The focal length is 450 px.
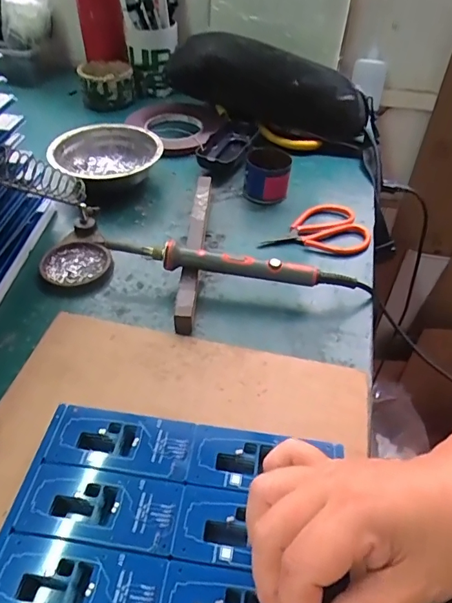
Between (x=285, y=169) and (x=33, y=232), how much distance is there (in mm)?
278

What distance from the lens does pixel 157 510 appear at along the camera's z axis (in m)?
0.260

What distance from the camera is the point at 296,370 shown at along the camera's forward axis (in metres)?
0.359

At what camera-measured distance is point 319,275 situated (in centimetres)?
39.5

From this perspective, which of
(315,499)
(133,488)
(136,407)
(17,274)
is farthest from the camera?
(17,274)

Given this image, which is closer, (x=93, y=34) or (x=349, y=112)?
(x=349, y=112)

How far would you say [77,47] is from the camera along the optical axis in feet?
2.470

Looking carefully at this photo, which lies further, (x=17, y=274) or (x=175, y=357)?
(x=17, y=274)

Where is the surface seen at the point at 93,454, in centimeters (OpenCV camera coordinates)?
(-8.4, 9.7, 28.2)

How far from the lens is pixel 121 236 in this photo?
1.545ft

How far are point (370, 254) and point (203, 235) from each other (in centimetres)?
17.2

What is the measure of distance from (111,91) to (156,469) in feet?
1.853

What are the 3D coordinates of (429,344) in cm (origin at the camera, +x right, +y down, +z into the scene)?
(41.1, 8.7, 90.3)

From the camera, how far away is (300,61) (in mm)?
542

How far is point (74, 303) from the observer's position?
400 millimetres

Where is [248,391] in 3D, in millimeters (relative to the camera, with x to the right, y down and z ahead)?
(17, 69, 344)

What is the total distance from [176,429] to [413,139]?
2.108ft

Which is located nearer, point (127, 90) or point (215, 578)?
point (215, 578)

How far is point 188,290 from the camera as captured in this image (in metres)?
0.389

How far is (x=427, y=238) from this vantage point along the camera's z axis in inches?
32.73

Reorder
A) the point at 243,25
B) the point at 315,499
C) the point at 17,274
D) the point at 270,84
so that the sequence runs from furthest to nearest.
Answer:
the point at 243,25, the point at 270,84, the point at 17,274, the point at 315,499

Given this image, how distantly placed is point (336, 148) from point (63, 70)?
49.4cm

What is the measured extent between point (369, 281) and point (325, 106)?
27.9cm
